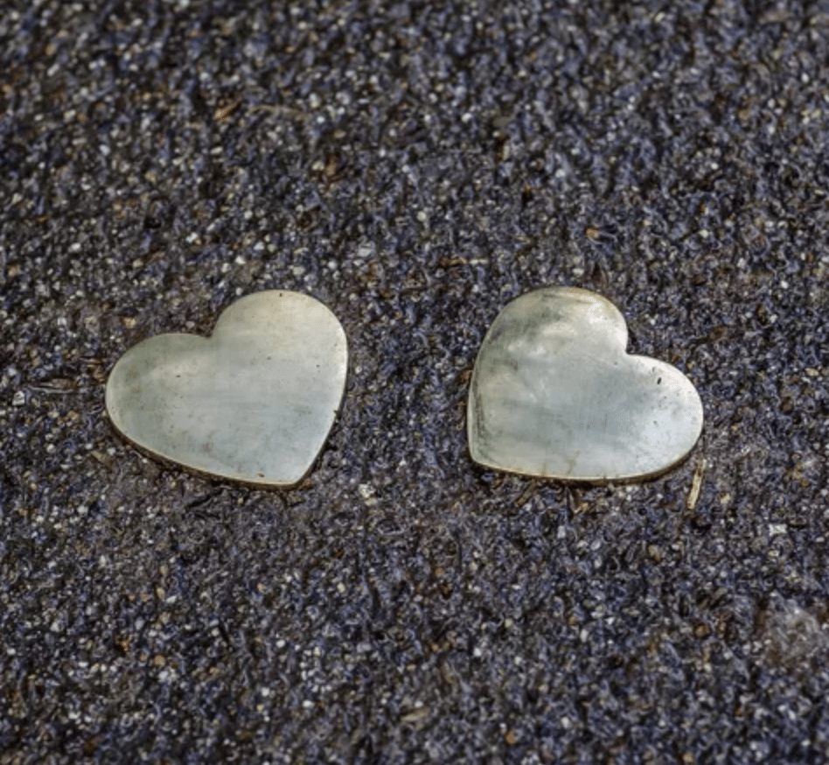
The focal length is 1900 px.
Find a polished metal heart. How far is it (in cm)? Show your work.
Position in the image: (237, 391)
Edge pixels: (113, 423), (345, 361)
Span in pixels = √((345 − 113)² + (423 − 361)²) = 240 px
Actual span ≈ 2.5 cm
Distance from the camera = focal length × actual span / span in pixels = 1900 × 2.5 / 240 = 19.8 cm
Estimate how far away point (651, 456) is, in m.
0.193
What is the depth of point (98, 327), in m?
0.209
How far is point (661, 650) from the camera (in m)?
0.188
